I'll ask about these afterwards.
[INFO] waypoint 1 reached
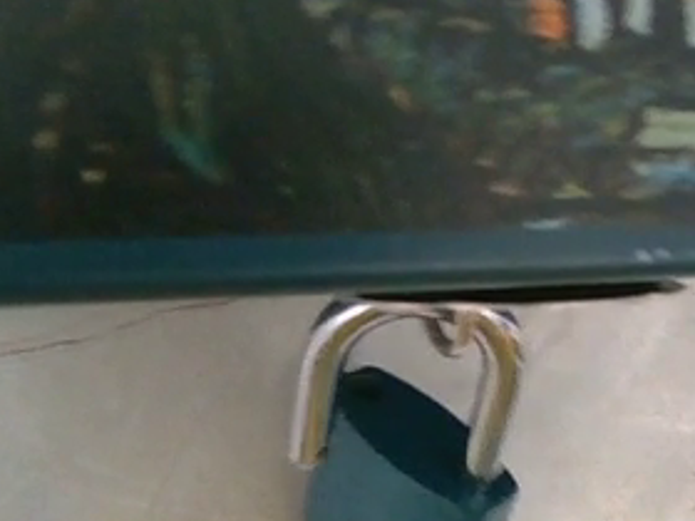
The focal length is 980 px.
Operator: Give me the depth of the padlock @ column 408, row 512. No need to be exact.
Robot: Its depth is about 10 cm.
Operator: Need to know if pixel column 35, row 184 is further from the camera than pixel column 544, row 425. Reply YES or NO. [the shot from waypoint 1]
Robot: NO
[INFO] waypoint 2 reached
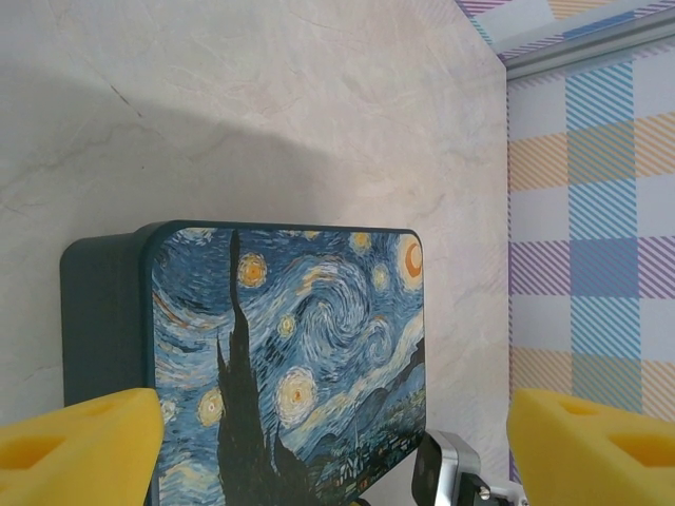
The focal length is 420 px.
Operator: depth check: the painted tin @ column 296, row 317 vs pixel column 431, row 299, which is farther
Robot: Pixel column 431, row 299 sits farther back.
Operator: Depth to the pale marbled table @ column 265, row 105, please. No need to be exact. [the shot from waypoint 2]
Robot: 25 cm or so.
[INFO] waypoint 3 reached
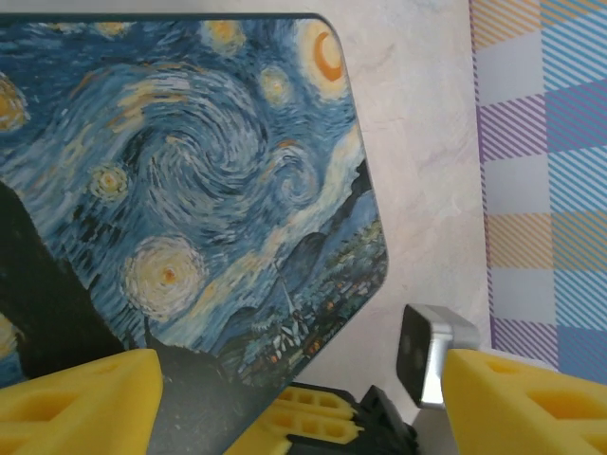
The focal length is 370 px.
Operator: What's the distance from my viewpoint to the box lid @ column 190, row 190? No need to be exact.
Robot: 11 cm or so.
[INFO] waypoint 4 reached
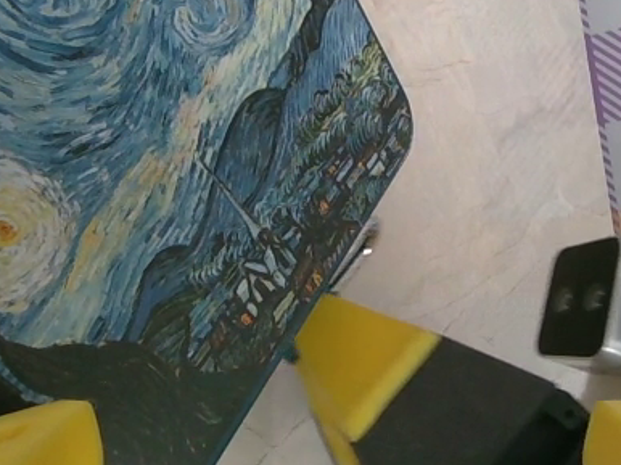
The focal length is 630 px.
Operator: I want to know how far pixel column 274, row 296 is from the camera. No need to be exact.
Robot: Approximately 14 cm.
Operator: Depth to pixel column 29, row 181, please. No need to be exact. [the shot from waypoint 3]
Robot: Looks like 8 cm.
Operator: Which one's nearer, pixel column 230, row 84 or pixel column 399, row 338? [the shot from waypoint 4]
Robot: It looks like pixel column 230, row 84 is nearer.
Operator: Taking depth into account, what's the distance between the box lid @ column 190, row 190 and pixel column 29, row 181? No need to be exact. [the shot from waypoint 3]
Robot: Looks like 4 cm.
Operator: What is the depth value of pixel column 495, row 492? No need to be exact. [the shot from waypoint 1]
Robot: About 10 cm from the camera.
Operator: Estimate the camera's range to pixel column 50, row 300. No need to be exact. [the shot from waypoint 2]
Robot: It's roughly 16 cm from the lens.
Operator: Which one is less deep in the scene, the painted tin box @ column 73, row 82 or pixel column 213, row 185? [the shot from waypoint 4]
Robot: The closer one is the painted tin box @ column 73, row 82.
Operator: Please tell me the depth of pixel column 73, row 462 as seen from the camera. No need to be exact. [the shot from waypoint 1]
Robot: Pixel column 73, row 462 sits about 12 cm away.
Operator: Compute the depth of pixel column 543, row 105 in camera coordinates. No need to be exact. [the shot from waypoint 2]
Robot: It's 69 cm away.
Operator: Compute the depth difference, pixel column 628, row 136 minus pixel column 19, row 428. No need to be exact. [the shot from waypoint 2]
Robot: By about 54 cm.
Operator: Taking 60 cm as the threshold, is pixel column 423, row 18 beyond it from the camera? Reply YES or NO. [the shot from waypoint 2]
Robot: NO
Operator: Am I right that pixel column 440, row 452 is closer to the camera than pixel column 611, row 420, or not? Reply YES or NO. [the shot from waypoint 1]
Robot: YES
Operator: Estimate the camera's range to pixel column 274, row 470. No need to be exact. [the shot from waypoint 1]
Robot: 13 cm, roughly.
